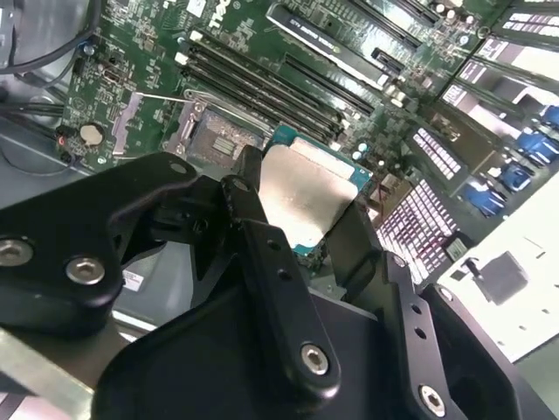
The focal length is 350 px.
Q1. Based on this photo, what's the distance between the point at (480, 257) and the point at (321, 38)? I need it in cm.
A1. ~16.6cm

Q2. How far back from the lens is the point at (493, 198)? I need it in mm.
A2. ~212mm

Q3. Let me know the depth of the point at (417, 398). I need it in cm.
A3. ~6.5cm

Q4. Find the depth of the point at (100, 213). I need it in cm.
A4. ~7.4cm

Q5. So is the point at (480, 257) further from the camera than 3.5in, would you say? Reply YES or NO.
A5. YES

